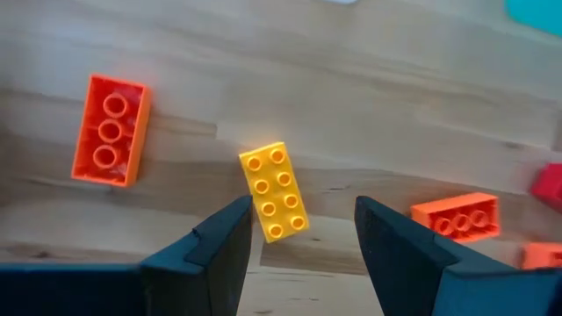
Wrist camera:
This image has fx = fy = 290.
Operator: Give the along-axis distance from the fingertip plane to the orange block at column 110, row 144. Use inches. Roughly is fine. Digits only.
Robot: 3
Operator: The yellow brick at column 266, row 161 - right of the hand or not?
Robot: No
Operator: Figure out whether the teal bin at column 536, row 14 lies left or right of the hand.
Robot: right
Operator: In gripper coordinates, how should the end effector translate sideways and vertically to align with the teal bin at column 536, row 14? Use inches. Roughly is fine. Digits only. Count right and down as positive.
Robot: (8, -4)
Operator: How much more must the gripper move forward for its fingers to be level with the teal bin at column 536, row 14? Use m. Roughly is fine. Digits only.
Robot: 0.18
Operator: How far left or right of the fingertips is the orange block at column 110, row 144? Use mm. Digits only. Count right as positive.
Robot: -118
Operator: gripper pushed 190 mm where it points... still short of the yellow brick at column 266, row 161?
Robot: No
